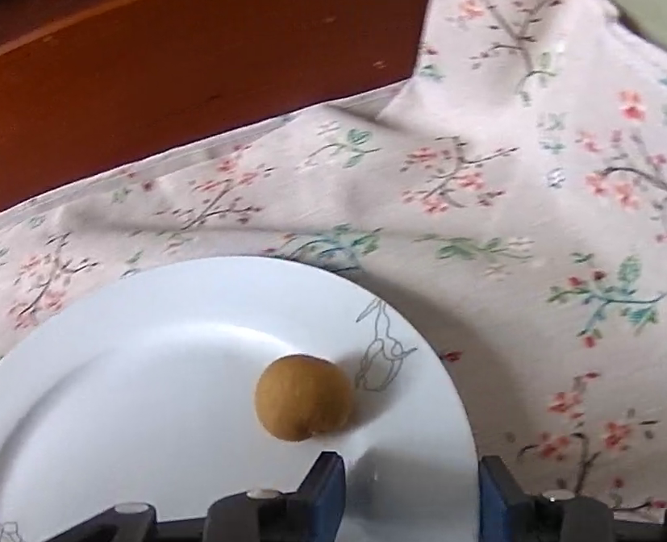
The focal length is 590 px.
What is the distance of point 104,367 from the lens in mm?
226

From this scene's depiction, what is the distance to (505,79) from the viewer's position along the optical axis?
262mm

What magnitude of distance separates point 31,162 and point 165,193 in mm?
86

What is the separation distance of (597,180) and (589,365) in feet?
0.240

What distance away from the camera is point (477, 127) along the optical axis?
288 millimetres

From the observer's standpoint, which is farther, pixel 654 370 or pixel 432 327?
pixel 432 327

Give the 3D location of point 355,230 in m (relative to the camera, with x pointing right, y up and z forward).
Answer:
(0.009, 0.018, 0.258)

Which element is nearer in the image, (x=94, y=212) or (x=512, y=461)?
(x=512, y=461)

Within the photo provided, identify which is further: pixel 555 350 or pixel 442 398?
pixel 555 350

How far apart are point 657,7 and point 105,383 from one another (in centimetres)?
24.4

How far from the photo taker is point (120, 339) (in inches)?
9.08

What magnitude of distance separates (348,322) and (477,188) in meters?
0.100

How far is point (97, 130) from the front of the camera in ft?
1.012

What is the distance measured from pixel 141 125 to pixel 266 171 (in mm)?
76

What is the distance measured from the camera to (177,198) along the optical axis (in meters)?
0.313

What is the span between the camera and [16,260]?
0.956 feet

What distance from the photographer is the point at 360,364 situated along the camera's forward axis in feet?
0.635

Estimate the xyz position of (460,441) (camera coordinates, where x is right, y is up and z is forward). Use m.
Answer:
(0.034, -0.046, 0.155)

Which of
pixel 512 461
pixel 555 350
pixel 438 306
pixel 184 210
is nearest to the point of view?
pixel 512 461

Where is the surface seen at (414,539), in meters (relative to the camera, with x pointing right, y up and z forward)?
(0.019, -0.067, 0.139)

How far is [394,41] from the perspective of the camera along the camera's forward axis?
300 millimetres

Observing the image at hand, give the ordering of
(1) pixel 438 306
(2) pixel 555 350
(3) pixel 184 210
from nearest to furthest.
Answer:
1. (2) pixel 555 350
2. (1) pixel 438 306
3. (3) pixel 184 210

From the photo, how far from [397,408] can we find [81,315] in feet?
0.457
